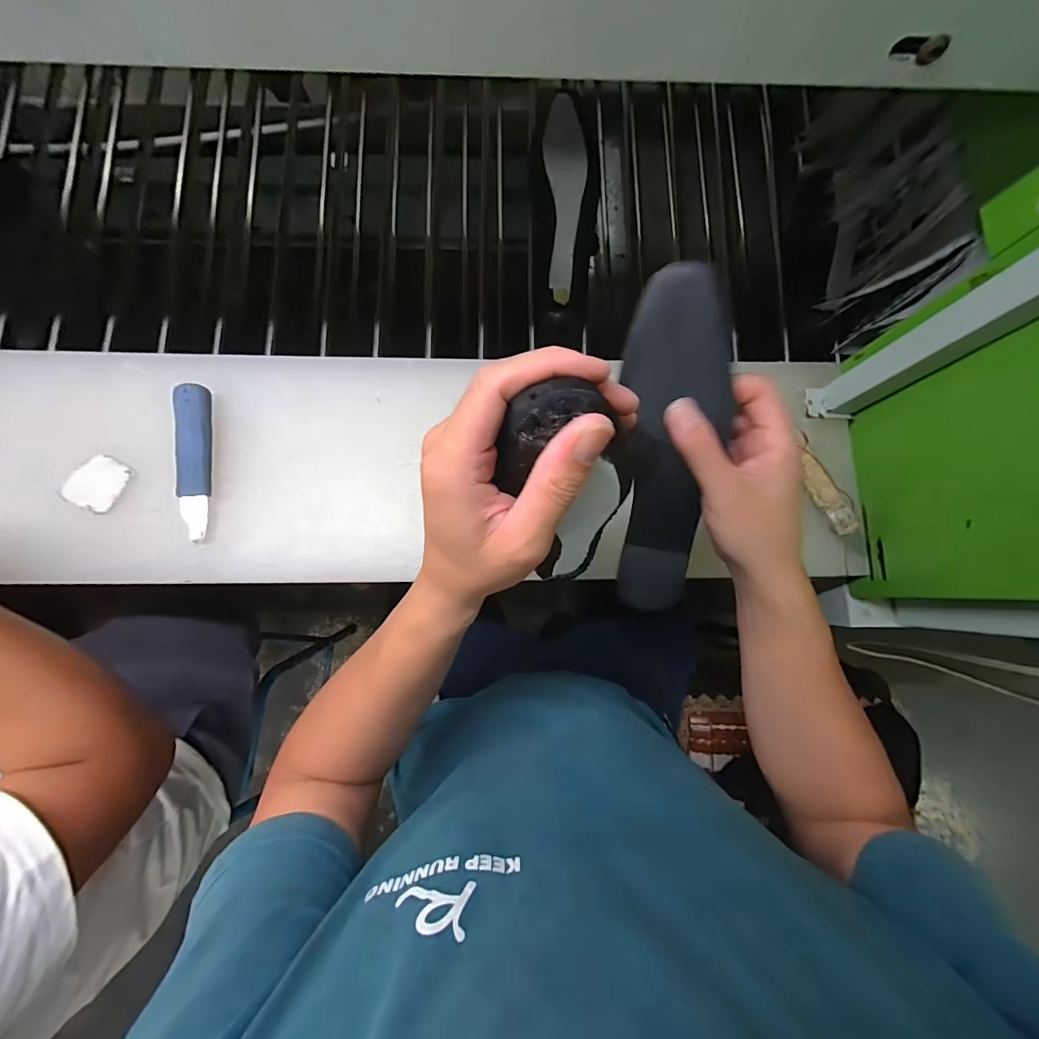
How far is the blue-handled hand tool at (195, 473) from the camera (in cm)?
44.0
